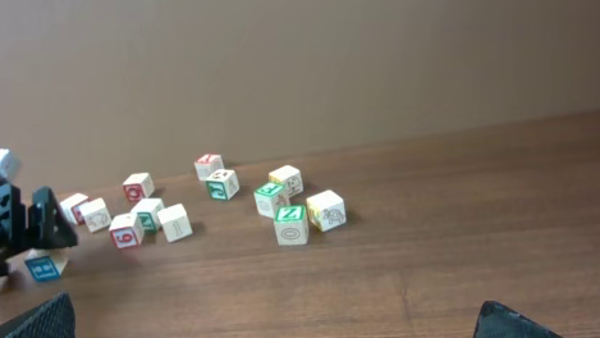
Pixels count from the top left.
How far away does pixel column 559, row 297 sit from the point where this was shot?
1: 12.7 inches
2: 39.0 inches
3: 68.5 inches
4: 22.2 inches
1
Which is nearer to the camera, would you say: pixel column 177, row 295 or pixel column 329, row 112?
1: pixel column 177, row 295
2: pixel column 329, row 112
1
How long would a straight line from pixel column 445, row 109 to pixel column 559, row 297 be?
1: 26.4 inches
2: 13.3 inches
2
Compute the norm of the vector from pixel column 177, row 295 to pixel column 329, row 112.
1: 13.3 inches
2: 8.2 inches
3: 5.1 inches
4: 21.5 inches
1
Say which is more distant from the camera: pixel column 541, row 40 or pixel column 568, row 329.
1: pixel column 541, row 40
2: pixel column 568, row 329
1
